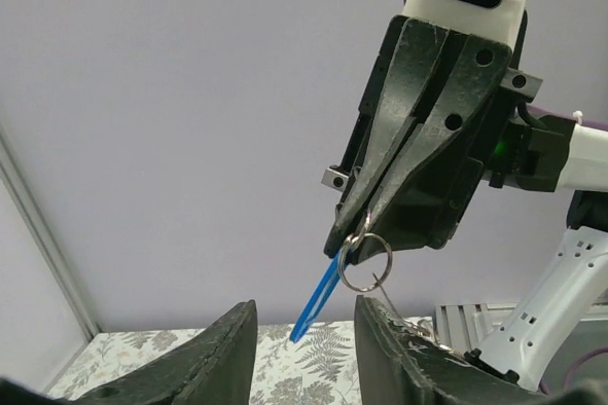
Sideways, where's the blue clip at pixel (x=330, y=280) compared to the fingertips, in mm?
10 mm right.
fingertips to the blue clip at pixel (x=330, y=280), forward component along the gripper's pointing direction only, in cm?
About 2.3 cm.
